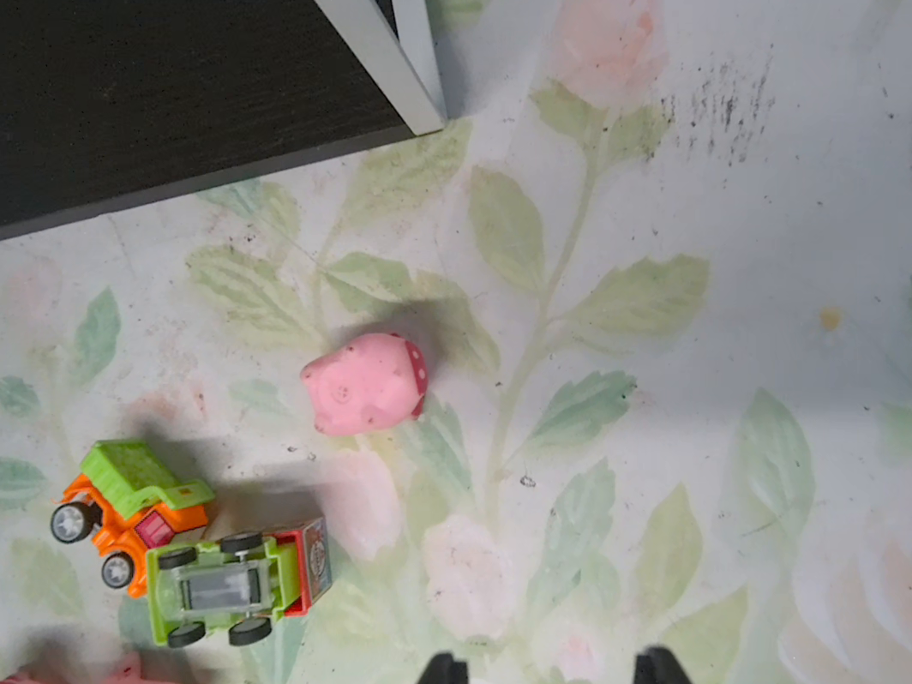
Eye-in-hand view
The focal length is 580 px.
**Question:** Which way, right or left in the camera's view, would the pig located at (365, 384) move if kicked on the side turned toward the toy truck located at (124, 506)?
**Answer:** Right.

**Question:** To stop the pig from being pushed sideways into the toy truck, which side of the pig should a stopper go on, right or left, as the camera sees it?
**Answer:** Left.

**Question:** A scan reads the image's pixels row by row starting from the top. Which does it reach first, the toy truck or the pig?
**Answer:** The pig.

